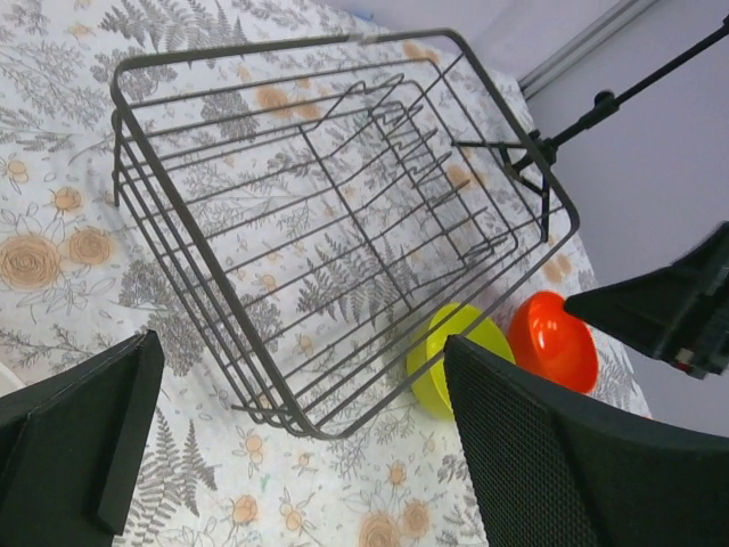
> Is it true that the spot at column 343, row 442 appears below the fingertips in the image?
yes
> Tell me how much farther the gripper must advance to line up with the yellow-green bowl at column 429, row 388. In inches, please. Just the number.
4.6
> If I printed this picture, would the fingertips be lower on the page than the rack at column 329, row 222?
yes
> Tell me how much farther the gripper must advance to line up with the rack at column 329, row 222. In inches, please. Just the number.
10.0
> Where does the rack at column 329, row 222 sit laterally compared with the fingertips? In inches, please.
right 0.9
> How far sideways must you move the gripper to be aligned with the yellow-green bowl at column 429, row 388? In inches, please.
right 4.2
